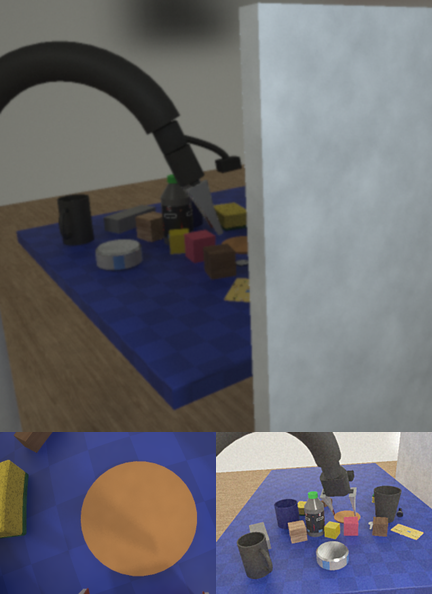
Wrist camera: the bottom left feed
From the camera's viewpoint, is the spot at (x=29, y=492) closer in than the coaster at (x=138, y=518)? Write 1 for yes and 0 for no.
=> 0
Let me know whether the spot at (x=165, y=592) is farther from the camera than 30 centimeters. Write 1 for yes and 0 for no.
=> 0
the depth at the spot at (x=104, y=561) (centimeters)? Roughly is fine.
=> The camera is 15 centimeters from the spot at (x=104, y=561).
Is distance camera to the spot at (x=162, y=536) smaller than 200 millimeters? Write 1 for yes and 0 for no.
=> 1
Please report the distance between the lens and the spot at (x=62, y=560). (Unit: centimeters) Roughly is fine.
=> I'd say 16 centimeters.
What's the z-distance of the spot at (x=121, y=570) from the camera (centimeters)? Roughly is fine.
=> 14 centimeters from the camera.
